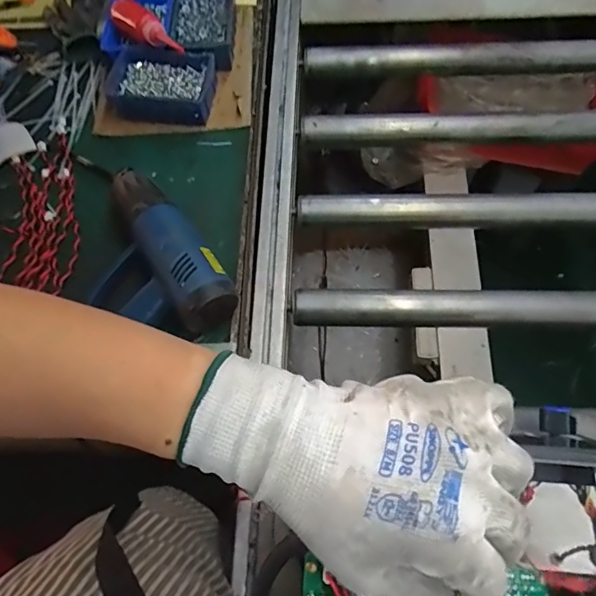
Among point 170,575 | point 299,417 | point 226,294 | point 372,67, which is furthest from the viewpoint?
point 372,67

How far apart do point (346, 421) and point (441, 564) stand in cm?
6.3

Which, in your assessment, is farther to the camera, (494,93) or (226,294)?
(494,93)

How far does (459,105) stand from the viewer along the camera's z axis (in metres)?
0.897

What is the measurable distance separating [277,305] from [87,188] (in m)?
0.324

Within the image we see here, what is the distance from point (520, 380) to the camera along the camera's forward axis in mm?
1358

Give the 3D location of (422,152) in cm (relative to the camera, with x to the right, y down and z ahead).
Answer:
(25.1, -29.4, 96.3)

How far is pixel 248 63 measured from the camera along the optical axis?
0.787 metres

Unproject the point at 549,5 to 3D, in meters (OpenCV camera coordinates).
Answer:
(0.428, -0.499, 0.811)

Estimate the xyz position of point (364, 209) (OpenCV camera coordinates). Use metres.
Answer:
(0.095, -0.126, 0.678)

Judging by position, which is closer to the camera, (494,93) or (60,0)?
(60,0)

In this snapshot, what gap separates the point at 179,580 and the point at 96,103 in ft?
2.242

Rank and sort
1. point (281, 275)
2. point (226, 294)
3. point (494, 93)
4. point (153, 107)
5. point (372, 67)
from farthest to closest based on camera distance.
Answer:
point (494, 93), point (372, 67), point (153, 107), point (281, 275), point (226, 294)

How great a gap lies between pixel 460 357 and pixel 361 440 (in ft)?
2.151

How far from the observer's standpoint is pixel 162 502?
0.608 metres

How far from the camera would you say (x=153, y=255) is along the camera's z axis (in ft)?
1.802

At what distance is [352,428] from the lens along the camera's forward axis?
0.666ft

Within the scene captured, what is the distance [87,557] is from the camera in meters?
0.383

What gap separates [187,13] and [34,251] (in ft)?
1.494

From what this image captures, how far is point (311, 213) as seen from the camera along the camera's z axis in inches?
26.74

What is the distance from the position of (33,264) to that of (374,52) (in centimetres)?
63.9

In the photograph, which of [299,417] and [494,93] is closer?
[299,417]

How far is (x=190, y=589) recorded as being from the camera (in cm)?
39.8
